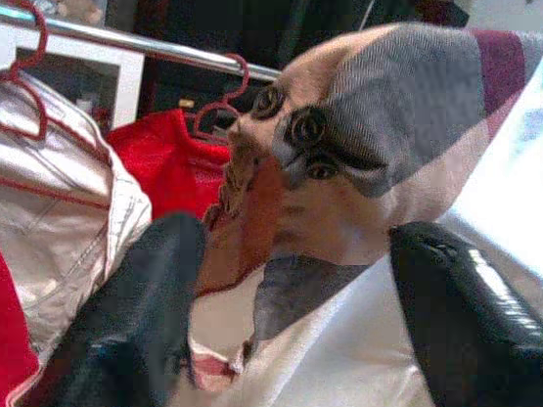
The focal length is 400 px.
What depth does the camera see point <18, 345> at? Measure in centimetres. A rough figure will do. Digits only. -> 35
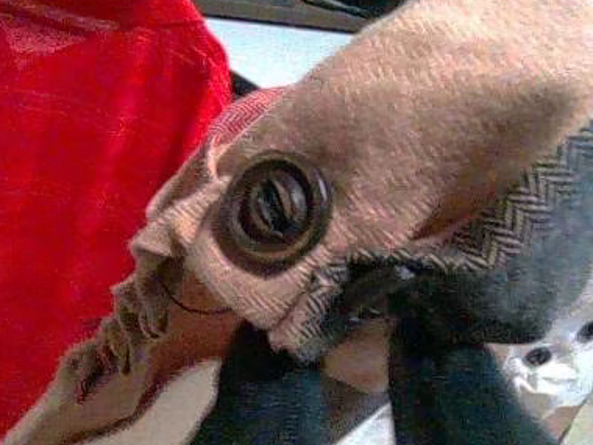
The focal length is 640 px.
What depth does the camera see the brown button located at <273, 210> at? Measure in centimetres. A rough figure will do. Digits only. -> 8
